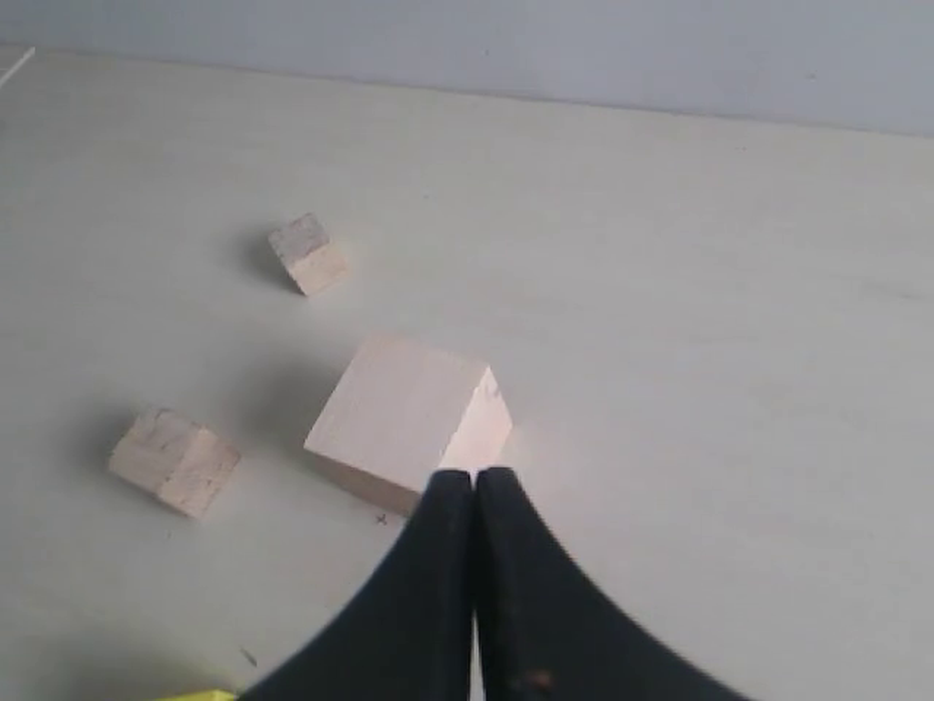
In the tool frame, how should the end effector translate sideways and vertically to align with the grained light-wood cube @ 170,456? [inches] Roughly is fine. The in-plane displacement from the gripper axis to the grained light-wood cube @ 170,456 amounts to 7in left and 6in down.
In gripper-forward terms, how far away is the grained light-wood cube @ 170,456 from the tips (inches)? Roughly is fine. Approx. 11in.
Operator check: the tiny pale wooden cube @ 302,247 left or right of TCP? For the tiny pale wooden cube @ 302,247, it's left.
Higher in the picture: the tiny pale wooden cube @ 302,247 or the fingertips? In the picture, the tiny pale wooden cube @ 302,247 appears higher than the fingertips.
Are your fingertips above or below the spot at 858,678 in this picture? The fingertips appear above the spot at 858,678 in the picture.
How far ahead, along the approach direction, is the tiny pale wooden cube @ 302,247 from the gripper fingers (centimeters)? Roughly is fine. Still 42cm.
